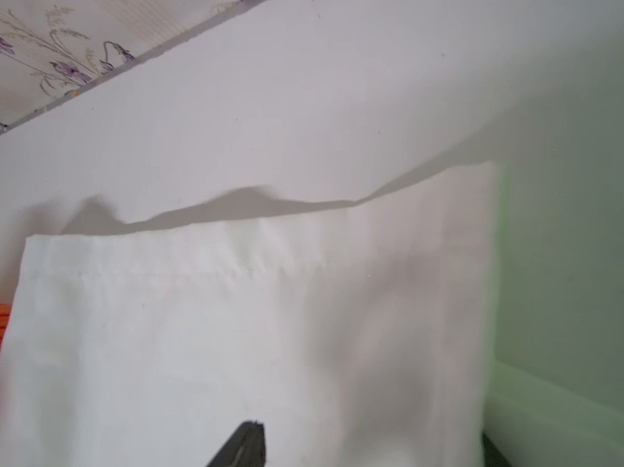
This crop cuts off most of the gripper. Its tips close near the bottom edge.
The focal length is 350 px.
For a straight-on approach to the stitched hem at pixel (x=174, y=257), shift the end effector 80 mm left and 13 mm up.
In the pointing direction, the distance still to close between the jaws and the stitched hem at pixel (x=174, y=257) is 74 mm.
